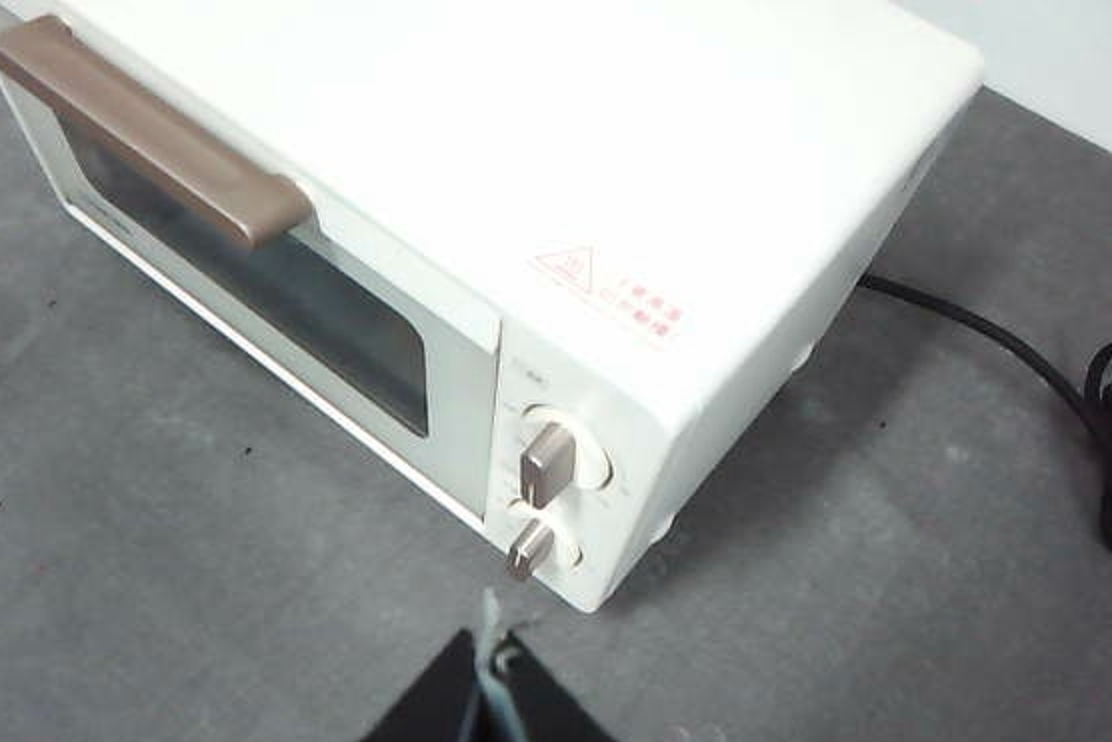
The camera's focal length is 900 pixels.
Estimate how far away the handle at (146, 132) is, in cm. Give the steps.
True size ≈ 2.4 cm
Endpoints: (126, 161), (167, 104)
Size in the image = √((167 - 126)² + (161 - 104)²) = 70 px
Distance from the camera = focal length × true size / size in the image = 900 × 2.4 / 70 = 30.9 cm
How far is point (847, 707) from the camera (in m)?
0.421
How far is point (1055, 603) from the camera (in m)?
0.450
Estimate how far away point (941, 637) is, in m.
0.438
